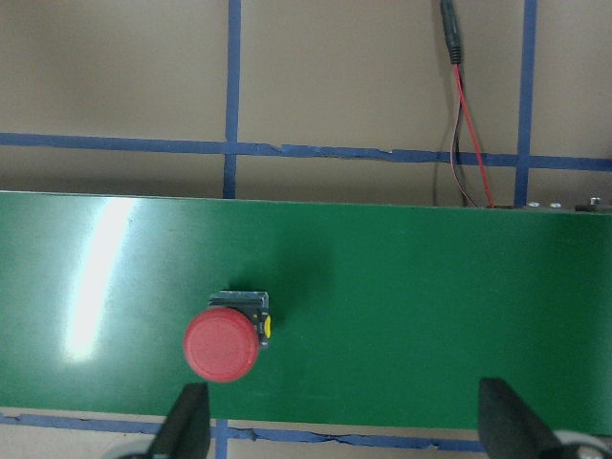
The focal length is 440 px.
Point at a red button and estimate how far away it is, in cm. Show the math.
Position in the image: (222, 343)
Endpoints: (221, 307), (221, 382)
Size in the image = 382 − 307 = 75 px
Actual size ≈ 4.0 cm
Distance = focal length × actual size ÷ size in the image = 440 × 4.0 ÷ 75 = 23.5 cm
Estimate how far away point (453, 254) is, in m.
0.292
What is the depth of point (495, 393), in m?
0.133
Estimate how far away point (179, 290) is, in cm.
29.7
